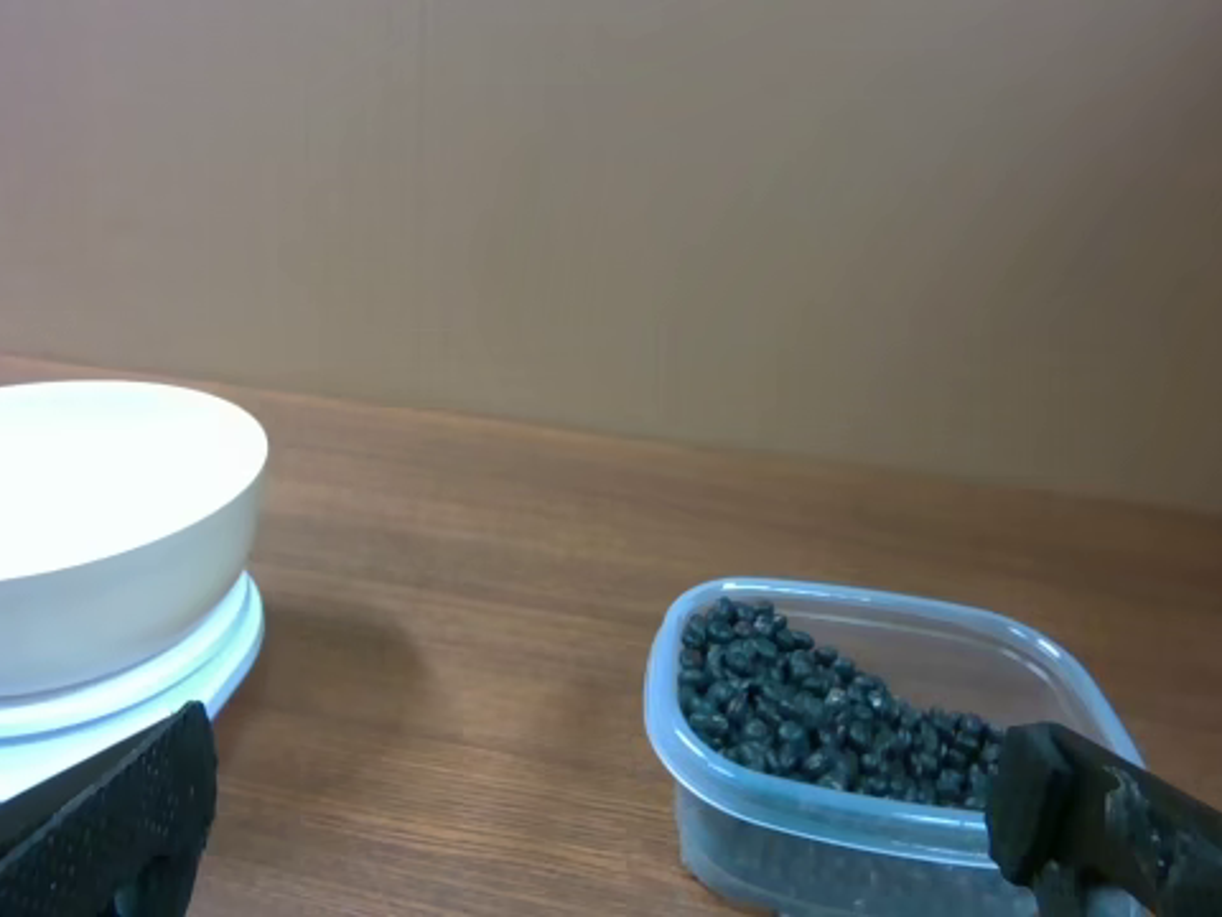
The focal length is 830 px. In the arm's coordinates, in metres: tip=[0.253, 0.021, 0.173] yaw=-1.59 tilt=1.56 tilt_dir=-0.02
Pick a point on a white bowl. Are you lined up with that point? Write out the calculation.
White bowl: at (29, 513)
Where the gripper would land if it went straight down: below the picture
Offset right in the picture ≈ -0.253 m
Offset up in the picture ≈ 0.248 m
Picture right, in the arm's axes = (cos(yaw), sin(yaw)) = (cos(-1.59), sin(-1.59)) = (-0.019, -1.000)
Picture up, in the arm's axes = (-sin(yaw), cos(yaw)) = (1.000, -0.019)
Move = offset right * picture right + offset up * picture up = -0.253 * (-0.019, -1.000) + 0.248 * (1.000, -0.019) = (0.253, 0.248) m
Target = tip + move = (0.253, 0.021) + (0.253, 0.248) = (0.506, 0.269) m
Distance to move = sqrt(0.253^2 + 0.248^2) = 0.354 m
Lined up (within 0.02 m)? 0.354 >= 0.02, so no
